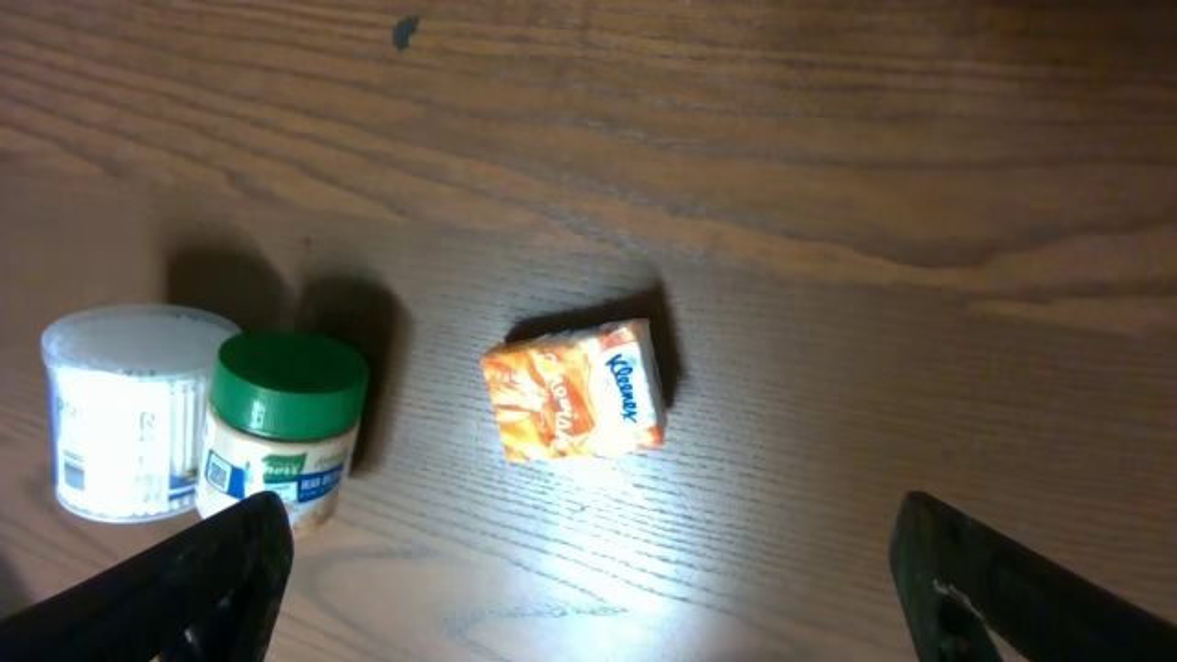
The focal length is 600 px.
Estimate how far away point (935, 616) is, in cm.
8.3
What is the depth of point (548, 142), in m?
0.259
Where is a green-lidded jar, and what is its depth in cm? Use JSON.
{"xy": [287, 376], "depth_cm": 26.1}
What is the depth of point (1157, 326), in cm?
22.0
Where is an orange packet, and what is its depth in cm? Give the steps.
Location: (571, 379)
Opposite edges: (495, 413), (657, 380)
Apparent size = sqrt((657 - 495)^2 + (413 - 380)^2) = 165 px
True size ≈ 7.4 cm
Depth = focal length * true size / apparent size = 600 * 7.4 / 165 = 26.9 cm
